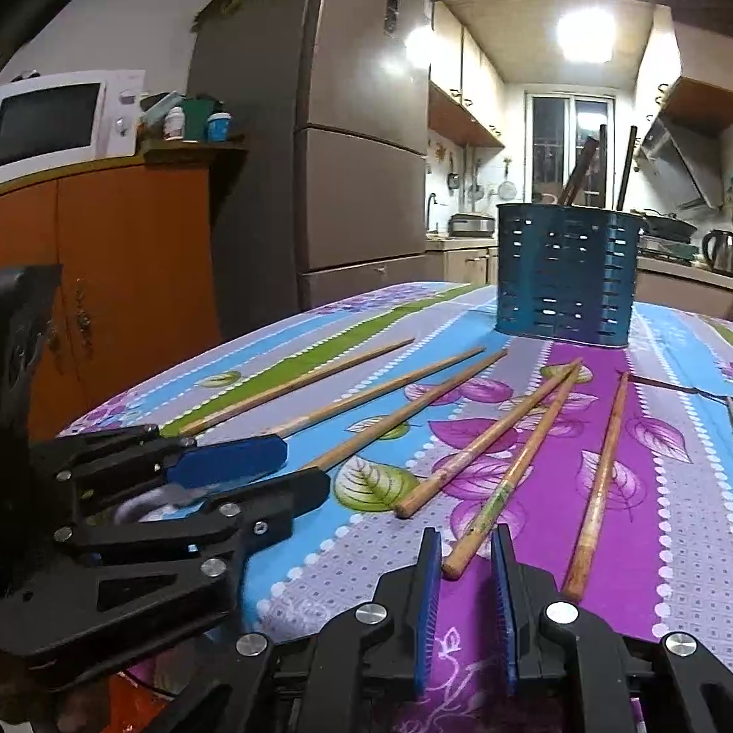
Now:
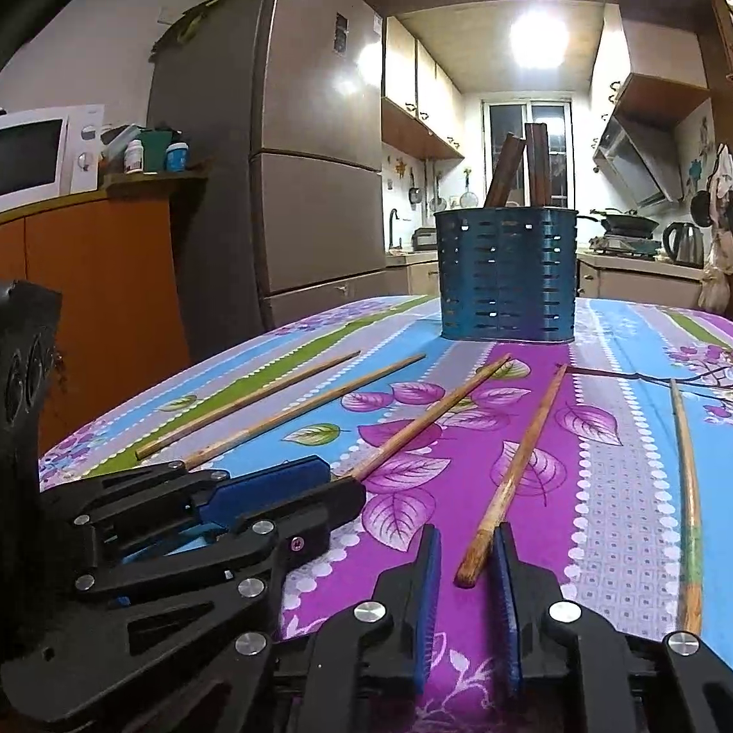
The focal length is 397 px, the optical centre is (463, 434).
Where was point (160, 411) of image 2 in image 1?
[200, 386]
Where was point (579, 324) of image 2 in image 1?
[632, 329]
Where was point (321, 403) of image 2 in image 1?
[383, 393]
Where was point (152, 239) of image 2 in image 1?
[189, 208]
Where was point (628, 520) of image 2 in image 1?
[706, 540]
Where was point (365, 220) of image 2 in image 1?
[406, 203]
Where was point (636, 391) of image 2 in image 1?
[696, 407]
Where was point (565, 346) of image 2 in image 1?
[621, 352]
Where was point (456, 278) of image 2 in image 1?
[515, 273]
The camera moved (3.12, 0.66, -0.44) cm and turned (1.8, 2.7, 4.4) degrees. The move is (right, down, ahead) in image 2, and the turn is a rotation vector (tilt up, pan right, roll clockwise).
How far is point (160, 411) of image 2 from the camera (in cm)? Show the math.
Same point in image 1: (200, 386)
Lens distortion: too large to triangulate
Depth ≈ 27.5 cm
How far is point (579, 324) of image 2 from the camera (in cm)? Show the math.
Same point in image 1: (632, 329)
Lens distortion: too large to triangulate
Depth ≈ 46.5 cm
